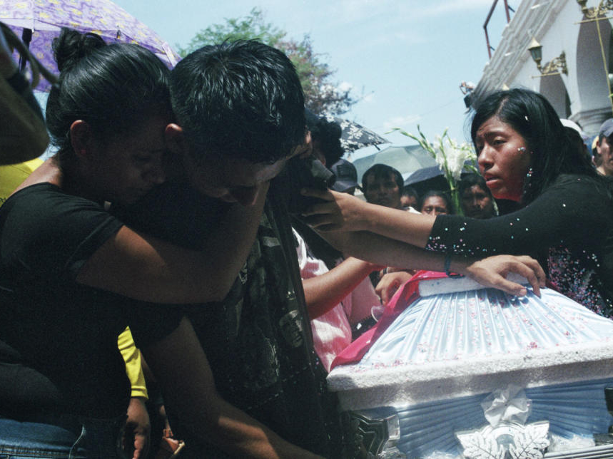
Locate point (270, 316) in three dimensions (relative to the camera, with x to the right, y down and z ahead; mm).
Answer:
(-88, 215, 1575)

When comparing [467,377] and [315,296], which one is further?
[315,296]

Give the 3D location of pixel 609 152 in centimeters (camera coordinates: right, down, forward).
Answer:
(236, -60, 494)

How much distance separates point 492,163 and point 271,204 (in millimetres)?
751

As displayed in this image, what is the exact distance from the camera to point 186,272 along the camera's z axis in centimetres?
141

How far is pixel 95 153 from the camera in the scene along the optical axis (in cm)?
149

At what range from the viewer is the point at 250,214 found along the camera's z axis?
1.45m

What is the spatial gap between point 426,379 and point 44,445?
92cm

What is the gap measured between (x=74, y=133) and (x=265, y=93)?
0.51m

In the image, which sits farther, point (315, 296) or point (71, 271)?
point (315, 296)

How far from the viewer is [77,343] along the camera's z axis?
1449 mm

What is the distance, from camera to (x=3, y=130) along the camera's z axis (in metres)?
0.77

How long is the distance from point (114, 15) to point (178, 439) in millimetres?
2086

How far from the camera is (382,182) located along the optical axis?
5.80 m

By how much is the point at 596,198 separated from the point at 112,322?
1358 millimetres

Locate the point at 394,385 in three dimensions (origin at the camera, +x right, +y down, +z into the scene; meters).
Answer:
(0.22, 0.40, 1.63)

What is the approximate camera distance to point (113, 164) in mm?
1484

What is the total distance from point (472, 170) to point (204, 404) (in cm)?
569

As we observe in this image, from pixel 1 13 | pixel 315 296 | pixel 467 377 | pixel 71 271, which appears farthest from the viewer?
pixel 1 13

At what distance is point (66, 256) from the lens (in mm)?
1345

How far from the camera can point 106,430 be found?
1.53 meters

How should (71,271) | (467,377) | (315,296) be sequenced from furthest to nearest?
1. (315,296)
2. (467,377)
3. (71,271)

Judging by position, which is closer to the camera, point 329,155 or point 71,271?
point 71,271
